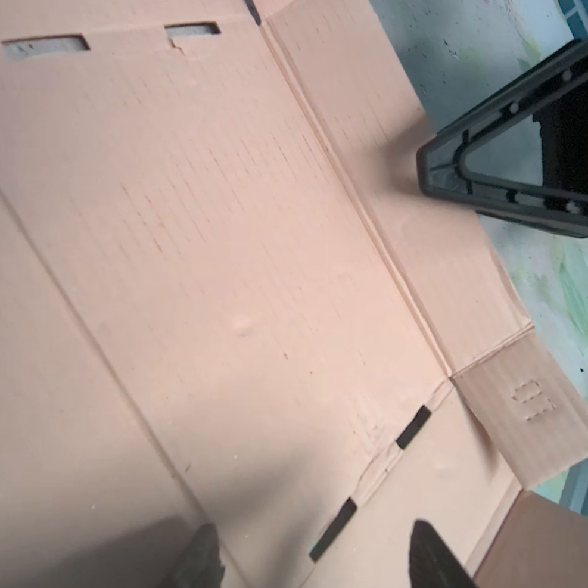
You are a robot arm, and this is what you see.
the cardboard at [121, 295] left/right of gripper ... Left.
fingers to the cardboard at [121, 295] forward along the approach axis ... 32 mm.
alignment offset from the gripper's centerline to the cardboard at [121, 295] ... 47 mm to the left, 45 mm up.
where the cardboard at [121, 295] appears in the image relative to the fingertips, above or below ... Above.
